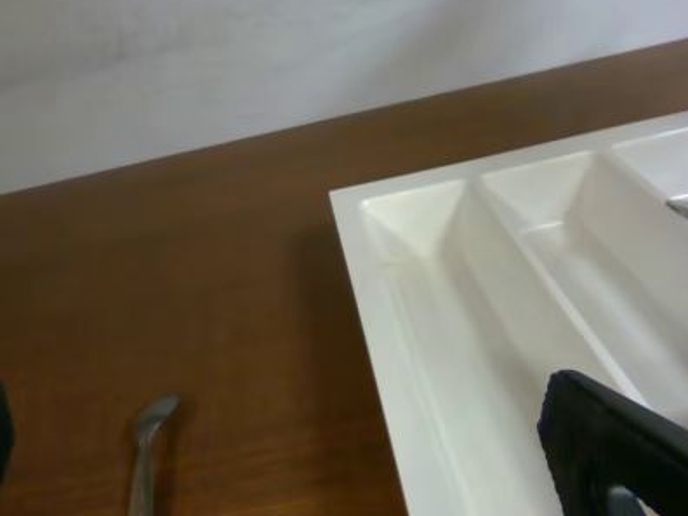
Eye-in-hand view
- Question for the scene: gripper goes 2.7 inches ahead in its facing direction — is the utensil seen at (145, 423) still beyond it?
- yes
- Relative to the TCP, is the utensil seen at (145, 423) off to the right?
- no
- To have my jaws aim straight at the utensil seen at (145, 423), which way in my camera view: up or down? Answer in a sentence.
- Nudge it down.
